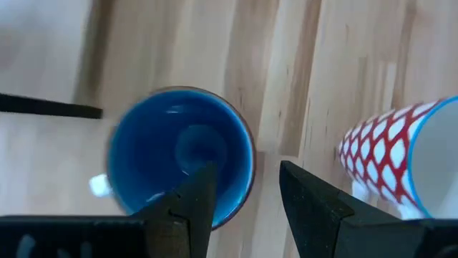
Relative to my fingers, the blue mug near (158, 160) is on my left.
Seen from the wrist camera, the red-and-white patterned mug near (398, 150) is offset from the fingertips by 9 cm right.
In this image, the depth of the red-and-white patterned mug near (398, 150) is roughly 14 cm.
